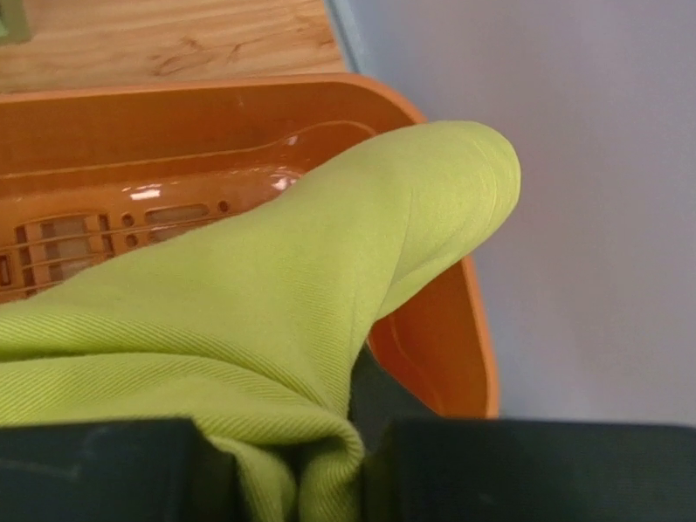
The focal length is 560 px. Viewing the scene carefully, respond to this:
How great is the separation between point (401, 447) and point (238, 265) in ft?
0.23

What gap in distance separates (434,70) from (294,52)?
0.448ft

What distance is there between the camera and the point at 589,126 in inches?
15.40

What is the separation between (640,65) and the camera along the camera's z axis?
1.143 feet

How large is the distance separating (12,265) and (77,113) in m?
0.15

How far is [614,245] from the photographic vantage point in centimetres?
40.3

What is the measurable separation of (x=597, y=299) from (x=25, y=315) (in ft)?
1.39

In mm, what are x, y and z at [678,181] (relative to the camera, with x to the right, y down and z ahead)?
(199, -48, 349)

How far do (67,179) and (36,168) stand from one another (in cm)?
2.9

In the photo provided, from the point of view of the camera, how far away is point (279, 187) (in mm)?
490

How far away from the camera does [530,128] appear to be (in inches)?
17.10

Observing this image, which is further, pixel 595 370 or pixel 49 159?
pixel 595 370

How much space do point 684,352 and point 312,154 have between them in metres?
0.30

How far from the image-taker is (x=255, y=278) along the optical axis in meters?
0.10

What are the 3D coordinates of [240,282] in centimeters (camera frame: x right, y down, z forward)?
(-1.8, 0.4, 9.5)

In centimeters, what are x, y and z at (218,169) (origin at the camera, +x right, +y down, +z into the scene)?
(-10.8, -7.6, 46.4)

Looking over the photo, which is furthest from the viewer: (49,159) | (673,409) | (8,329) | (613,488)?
(673,409)

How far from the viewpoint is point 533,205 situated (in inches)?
17.89

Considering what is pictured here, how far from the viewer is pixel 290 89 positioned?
356 millimetres

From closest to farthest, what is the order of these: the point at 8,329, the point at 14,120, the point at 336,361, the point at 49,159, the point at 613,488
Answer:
the point at 613,488 → the point at 8,329 → the point at 336,361 → the point at 14,120 → the point at 49,159

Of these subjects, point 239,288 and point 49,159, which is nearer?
point 239,288

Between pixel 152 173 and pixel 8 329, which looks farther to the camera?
pixel 152 173

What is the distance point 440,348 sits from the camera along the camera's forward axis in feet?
1.36
